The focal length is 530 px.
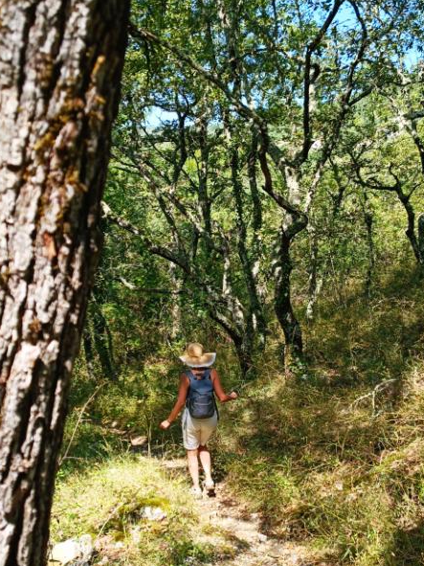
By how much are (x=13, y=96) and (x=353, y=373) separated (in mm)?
6667

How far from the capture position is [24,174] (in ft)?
3.46

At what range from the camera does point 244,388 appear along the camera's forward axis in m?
8.17

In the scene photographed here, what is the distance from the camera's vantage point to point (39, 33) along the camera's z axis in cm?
103

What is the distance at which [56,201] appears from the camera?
108 centimetres

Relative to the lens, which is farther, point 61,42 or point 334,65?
point 334,65

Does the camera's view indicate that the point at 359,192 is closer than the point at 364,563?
No

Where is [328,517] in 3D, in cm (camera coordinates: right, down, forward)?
(105, 213, 475)

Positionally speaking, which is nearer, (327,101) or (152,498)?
(152,498)

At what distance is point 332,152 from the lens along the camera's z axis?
9.59 metres

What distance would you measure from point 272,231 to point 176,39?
21.3 feet

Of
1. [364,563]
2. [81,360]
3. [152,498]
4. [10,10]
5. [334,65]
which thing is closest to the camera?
[10,10]

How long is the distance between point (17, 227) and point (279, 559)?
445cm

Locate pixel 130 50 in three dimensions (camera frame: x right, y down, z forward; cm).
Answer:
(-154, -436, 1008)

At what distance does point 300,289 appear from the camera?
1426 centimetres

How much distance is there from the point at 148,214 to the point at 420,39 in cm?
888

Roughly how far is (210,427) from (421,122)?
11.8 meters

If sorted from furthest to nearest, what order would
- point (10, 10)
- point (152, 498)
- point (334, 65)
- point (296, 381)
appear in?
point (334, 65), point (296, 381), point (152, 498), point (10, 10)

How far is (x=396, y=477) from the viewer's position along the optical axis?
4692 mm

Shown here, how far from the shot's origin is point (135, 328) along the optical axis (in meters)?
12.7

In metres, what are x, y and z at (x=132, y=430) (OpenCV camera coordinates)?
(-1.34, 2.48, 8.70)

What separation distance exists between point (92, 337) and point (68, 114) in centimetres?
1241

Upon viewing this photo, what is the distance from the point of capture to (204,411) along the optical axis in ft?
19.2
